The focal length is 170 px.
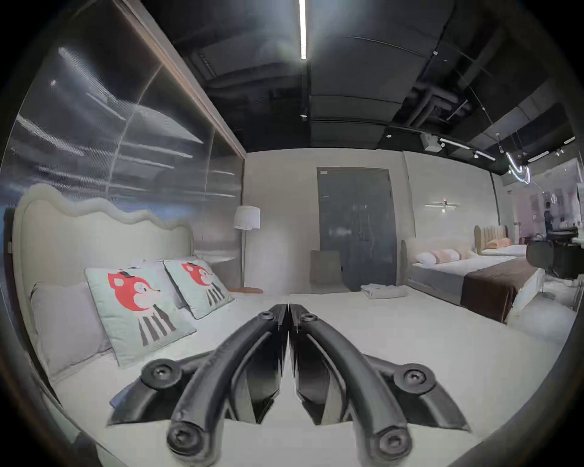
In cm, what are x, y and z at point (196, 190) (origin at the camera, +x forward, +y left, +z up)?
(169.1, 106.2, 46.8)

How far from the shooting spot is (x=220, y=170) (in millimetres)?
2257

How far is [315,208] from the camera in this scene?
9.789 feet

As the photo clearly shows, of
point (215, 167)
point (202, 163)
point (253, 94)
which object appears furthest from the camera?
point (253, 94)

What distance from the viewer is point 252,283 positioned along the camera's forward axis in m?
2.876

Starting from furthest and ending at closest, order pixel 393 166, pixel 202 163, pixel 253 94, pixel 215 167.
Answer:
pixel 393 166 → pixel 253 94 → pixel 215 167 → pixel 202 163

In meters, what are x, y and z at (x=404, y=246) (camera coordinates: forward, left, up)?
(2.701, -2.008, -0.242)

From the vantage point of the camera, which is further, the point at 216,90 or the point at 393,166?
the point at 393,166

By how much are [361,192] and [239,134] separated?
282.1cm

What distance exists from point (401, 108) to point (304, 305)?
412.7cm

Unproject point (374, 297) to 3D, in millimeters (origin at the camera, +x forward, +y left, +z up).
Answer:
(1067, -568, -450)

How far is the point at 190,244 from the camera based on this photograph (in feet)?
4.839

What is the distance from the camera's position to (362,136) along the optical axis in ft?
8.643

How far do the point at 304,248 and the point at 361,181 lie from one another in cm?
163.1

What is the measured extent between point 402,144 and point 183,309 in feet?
14.558

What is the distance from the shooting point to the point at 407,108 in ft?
8.134

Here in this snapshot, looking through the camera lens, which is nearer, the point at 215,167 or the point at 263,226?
the point at 215,167

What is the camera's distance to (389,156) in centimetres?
296.7

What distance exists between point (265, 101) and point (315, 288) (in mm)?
3490

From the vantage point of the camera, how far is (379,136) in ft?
8.405

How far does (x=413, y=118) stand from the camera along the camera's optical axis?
2.480 m

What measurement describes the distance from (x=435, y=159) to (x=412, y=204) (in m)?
1.477

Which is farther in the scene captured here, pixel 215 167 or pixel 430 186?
pixel 430 186
